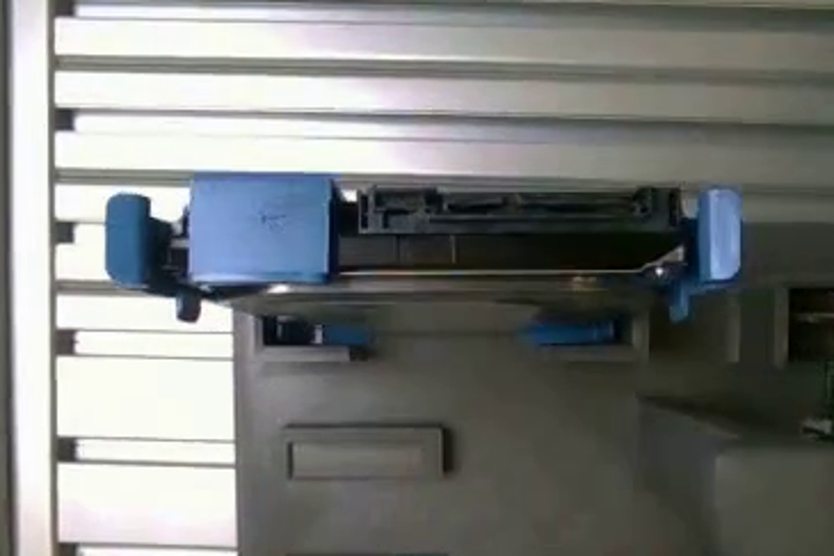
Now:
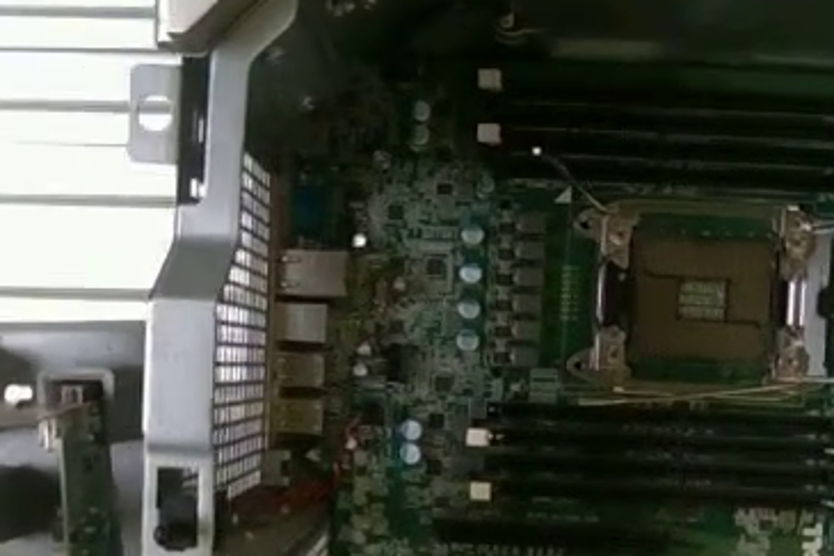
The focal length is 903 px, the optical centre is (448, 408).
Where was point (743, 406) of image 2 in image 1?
out of view
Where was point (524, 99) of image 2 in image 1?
out of view
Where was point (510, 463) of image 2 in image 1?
out of view
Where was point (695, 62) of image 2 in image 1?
out of view
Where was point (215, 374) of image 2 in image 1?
out of view
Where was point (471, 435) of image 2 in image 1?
out of view
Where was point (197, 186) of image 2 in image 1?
out of view
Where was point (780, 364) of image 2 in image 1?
out of view
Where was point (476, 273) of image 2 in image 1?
out of view
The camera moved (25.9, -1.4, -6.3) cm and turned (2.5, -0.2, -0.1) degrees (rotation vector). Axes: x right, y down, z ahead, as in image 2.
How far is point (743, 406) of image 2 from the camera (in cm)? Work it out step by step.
In image 1: out of view, so can't triangulate
Estimated depth ≈ 35.9 cm
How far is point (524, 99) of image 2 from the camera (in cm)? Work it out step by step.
In image 1: out of view, so can't triangulate
Estimated depth ≈ 35.0 cm
